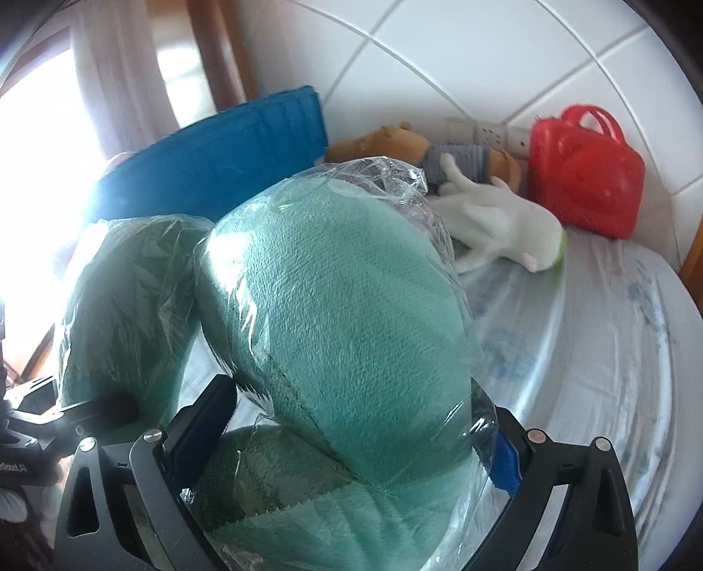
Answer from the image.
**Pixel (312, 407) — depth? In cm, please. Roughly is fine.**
7 centimeters

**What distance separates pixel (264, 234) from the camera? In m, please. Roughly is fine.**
0.09 meters

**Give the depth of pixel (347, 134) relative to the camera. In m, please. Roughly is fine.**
0.73 meters

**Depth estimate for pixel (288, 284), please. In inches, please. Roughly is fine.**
3 inches

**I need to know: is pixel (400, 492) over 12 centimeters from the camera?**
nope

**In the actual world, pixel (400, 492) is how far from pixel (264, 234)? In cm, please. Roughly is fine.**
9 centimeters

